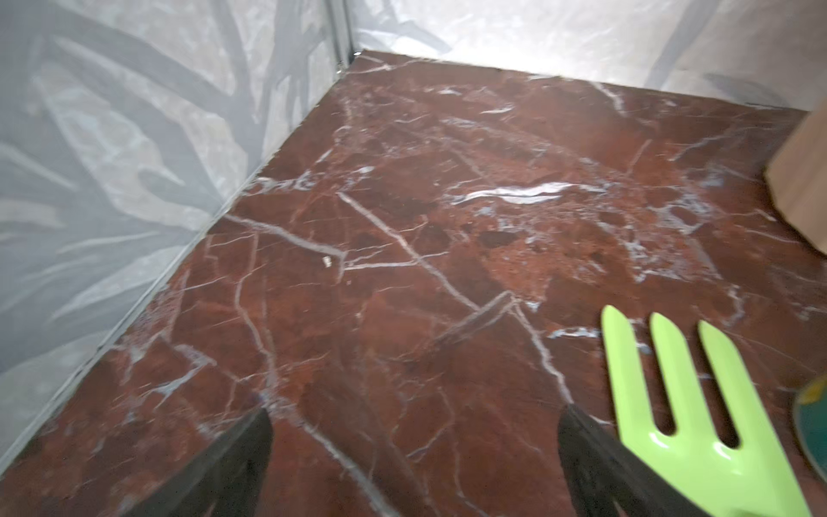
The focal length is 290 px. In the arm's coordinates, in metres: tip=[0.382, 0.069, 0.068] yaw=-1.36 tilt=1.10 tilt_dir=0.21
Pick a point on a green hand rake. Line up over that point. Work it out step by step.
Green hand rake: pixel (698, 466)
Spot straight below the gripper: (413, 442)
Gap right in the image ≈ 0.130 m
Gap up in the image ≈ -0.010 m
Image right, in the arm's axes = (cos(yaw), sin(yaw)) = (cos(-1.36), sin(-1.36)) = (0.209, -0.978)
Image up, in the arm's axes = (-sin(yaw), cos(yaw)) = (0.978, 0.209)
Move = gap right * image right + gap up * image up = 0.130 * (0.209, -0.978) + (-0.010) * (0.978, 0.209) = (0.017, -0.129) m
Goal = tip + move = (0.382, 0.069) + (0.017, -0.129) = (0.399, -0.060) m
Length of the move = sqrt(0.017^2 + (-0.129)^2) = 0.130 m
Lined up before moving (within 0.02 m)? 0.130 >= 0.02, so no
